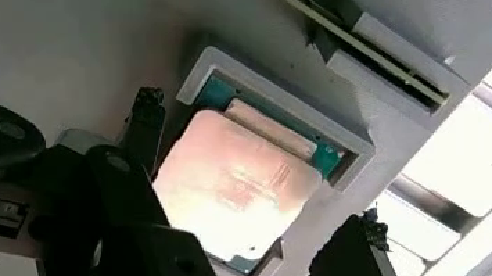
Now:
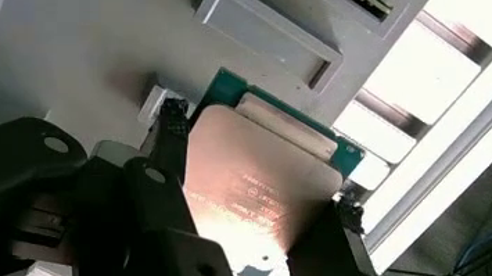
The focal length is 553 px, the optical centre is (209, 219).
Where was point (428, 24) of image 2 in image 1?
[483, 95]
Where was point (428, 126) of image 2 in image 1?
[476, 219]
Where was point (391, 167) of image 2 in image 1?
[427, 264]
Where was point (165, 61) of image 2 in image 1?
hidden
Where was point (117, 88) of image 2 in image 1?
hidden
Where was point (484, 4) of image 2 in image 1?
out of view
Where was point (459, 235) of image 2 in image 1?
hidden
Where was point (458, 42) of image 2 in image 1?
out of view
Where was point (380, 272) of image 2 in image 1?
out of view
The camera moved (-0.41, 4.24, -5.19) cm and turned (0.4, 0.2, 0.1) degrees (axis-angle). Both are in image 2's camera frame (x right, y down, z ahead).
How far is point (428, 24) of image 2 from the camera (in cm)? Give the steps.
Match in image 1: (483, 95)
Lens distortion: small
Corrected for the turn = (483, 95) rotated by (-0.4, -0.2, -0.1) degrees = (480, 99)
Parallax in y = 99 - 24 = 75 px
Pixels from centre = 99 - 219 = -120 px
Depth = (focal length · move down - pixels from centre · move ahead) / parallax = (553 · 4.24 - (-120) · (-5.19)) / 75 = (2344.72 - 622.8) / 75 = 1721.92 / 75 = 23.0 cm
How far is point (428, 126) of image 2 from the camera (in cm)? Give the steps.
Match in image 1: (476, 219)
Lens distortion: small
Corrected for the turn = (476, 219) rotated by (-0.4, -0.2, -0.1) degrees = (474, 222)
Parallax in y = 222 - 126 = 96 px
Pixels from centre = 222 - 219 = 3 px
Depth = (focal length · move down - pixels from centre · move ahead) / parallax = (553 · 4.24 - 3 · (-5.19)) / 96 = (2344.72 - (-15.57)) / 96 = 2360.29 / 96 = 24.6 cm
